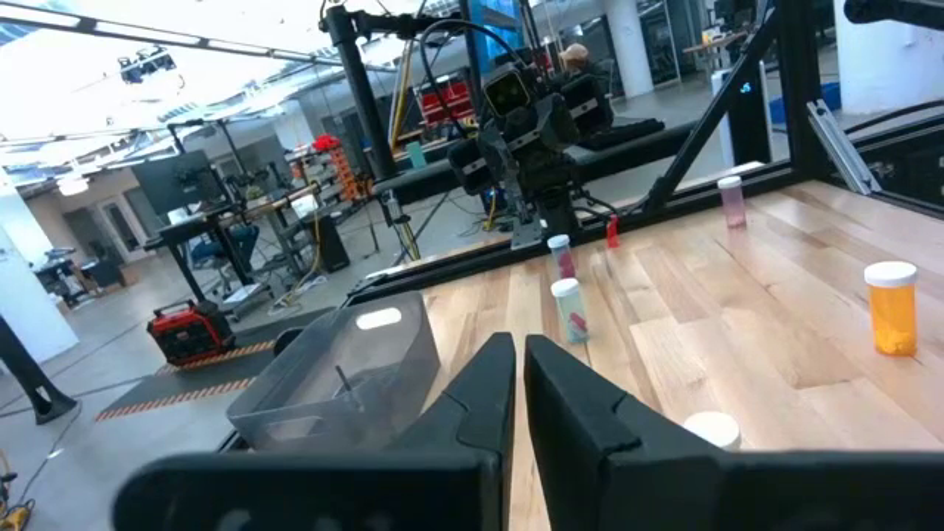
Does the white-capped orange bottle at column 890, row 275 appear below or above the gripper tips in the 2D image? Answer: Above.
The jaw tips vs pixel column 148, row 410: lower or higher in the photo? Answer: Higher.
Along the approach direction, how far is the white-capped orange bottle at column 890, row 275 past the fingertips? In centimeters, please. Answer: Approx. 16.5 cm.
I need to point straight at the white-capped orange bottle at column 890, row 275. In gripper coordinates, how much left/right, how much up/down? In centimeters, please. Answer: 23.3 cm right, 4.3 cm down.
